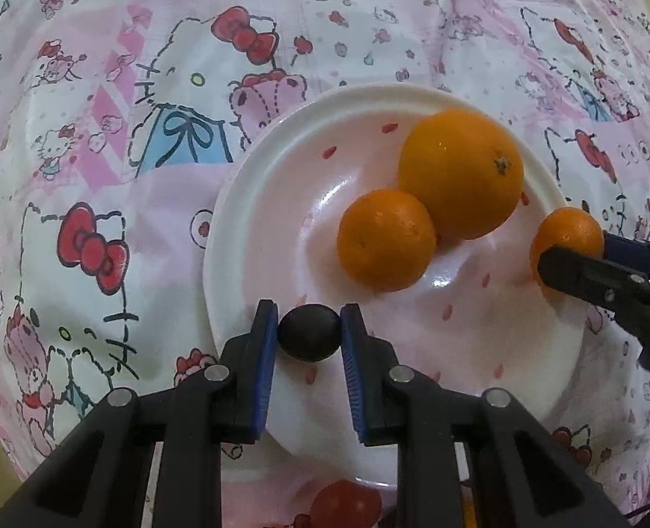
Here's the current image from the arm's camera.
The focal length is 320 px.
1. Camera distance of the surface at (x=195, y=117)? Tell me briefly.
Estimated at 145 millimetres.
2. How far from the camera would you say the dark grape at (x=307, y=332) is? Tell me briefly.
Estimated at 116 millimetres.
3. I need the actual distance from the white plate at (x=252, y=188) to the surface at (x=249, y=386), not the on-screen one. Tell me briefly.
87 millimetres
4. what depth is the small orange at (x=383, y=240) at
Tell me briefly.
Maybe 124 millimetres.
